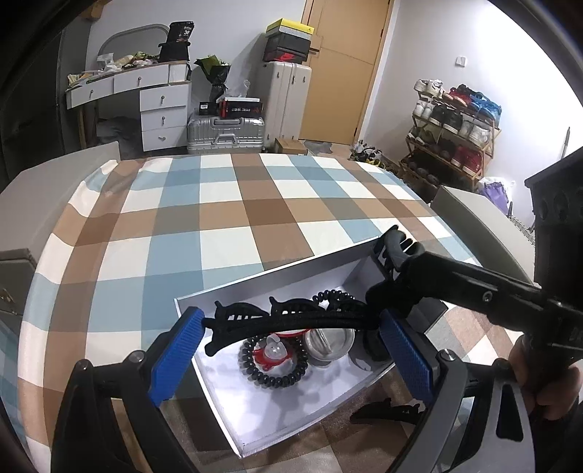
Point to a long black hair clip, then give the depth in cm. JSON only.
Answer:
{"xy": [288, 320], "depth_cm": 10.8}

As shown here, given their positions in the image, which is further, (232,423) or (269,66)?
(269,66)

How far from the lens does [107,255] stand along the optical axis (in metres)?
0.199

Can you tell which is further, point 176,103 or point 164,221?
point 176,103

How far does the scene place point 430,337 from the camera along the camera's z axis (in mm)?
198

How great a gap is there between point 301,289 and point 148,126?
5.276 ft

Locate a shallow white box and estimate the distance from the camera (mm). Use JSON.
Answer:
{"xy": [262, 411], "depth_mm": 130}

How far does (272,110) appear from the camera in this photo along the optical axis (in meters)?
1.328

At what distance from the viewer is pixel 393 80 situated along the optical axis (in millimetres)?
1611

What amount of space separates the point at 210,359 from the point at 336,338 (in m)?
0.101

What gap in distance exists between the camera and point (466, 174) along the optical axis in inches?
40.90

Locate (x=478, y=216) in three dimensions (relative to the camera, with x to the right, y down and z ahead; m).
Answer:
(0.432, -0.075, 0.381)

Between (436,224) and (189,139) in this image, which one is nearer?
(436,224)

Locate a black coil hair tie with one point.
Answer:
(272, 375)

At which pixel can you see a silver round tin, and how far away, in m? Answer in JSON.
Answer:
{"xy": [330, 342], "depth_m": 0.168}

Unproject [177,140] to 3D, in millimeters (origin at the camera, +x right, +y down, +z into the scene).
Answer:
(-801, -755, 1287)

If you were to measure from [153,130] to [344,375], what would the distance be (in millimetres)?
1676

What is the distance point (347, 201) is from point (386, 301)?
290 mm

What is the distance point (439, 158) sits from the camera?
1197mm

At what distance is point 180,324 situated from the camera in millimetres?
88

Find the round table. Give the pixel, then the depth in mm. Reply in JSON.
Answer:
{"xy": [219, 218], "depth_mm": 282}

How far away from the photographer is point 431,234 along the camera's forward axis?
356 mm
